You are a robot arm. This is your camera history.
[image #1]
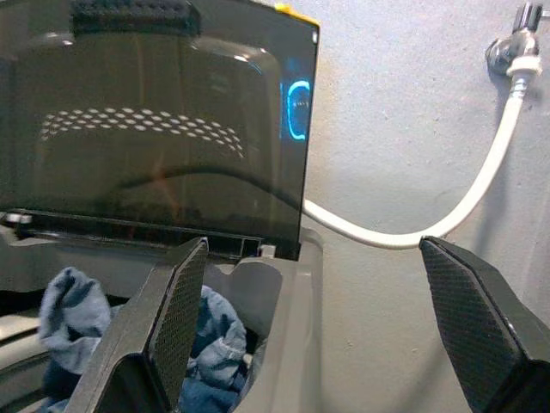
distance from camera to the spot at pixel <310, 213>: 430 millimetres.
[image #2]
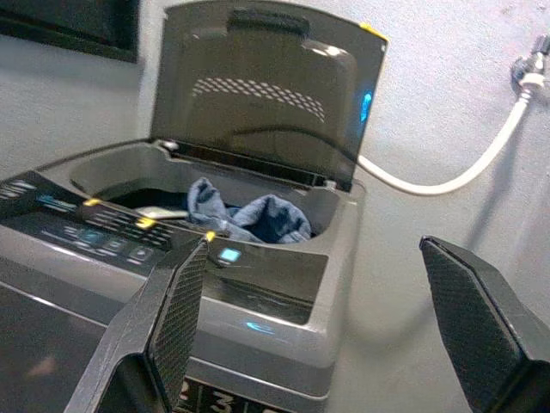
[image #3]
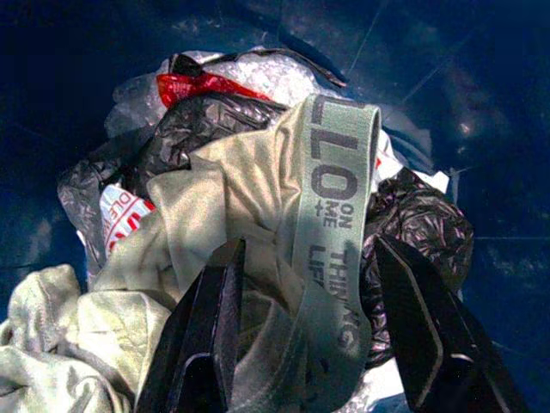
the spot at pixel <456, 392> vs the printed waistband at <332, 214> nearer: The spot at pixel <456, 392>.
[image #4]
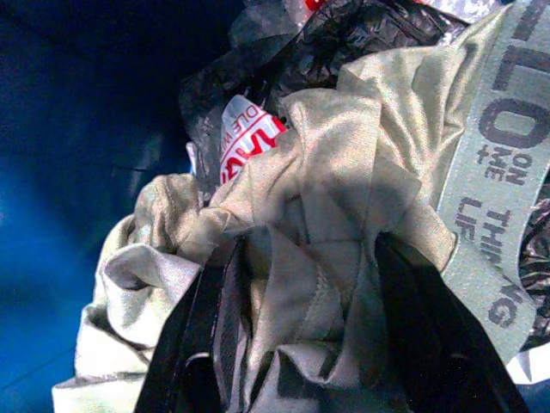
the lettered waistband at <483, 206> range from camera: 115 millimetres.
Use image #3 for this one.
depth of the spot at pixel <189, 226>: 127 millimetres.
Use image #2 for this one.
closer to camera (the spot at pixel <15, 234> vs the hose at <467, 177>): The spot at pixel <15, 234>.
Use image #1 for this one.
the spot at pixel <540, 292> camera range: 541 millimetres.
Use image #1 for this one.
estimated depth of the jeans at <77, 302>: 416 millimetres.
